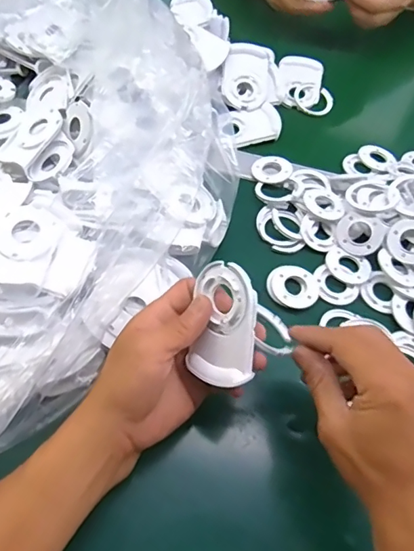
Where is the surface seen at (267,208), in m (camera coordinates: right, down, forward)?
(0.064, -0.071, 0.497)

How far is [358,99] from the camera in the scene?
34.91 inches

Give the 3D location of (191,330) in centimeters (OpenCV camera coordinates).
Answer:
(-1.1, 3.8, 33.4)

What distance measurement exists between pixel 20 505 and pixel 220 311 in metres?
0.176

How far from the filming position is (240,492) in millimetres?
367

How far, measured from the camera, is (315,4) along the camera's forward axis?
611 millimetres

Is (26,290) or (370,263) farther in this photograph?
(370,263)

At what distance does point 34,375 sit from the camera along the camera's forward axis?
14.53 inches

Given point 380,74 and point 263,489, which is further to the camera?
point 380,74

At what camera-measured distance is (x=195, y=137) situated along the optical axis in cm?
43.9

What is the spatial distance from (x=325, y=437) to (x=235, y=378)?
6.7cm

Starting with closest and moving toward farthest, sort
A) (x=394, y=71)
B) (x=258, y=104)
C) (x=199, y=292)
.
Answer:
(x=199, y=292), (x=258, y=104), (x=394, y=71)

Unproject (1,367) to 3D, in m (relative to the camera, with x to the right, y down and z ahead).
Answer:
(-0.155, 0.070, 0.357)

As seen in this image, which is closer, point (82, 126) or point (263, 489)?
point (263, 489)

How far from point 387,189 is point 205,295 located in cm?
24.5

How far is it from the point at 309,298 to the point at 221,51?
328mm

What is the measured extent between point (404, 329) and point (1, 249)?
1.191 ft

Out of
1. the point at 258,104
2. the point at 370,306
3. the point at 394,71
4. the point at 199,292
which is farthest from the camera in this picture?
the point at 394,71

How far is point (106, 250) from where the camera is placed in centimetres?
40.4

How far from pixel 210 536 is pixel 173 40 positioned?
446 millimetres

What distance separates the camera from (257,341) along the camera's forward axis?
32.8cm

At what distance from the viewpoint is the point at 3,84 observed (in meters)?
0.559

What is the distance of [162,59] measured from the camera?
452mm
